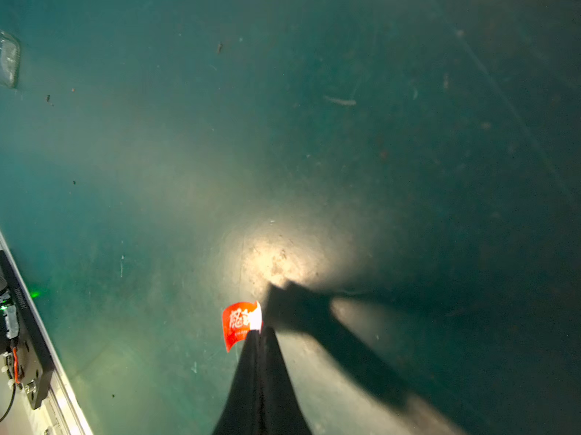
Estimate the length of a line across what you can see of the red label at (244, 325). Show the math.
True size ≈ 2.0 cm
Opposite edges: (222, 328), (262, 323)
Apparent size = sqrt((262 - 222)^2 + (328 - 323)^2) = 40 px
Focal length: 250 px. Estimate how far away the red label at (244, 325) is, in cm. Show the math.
Distance = focal length * true size / apparent size = 250 * 2.0 / 40 = 12.5 cm
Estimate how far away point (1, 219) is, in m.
0.36
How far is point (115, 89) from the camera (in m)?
0.18
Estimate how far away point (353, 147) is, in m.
0.09
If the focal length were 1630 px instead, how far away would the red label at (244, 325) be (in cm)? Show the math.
Distance = focal length * true size / apparent size = 1630 * 2.0 / 40 = 81.5 cm
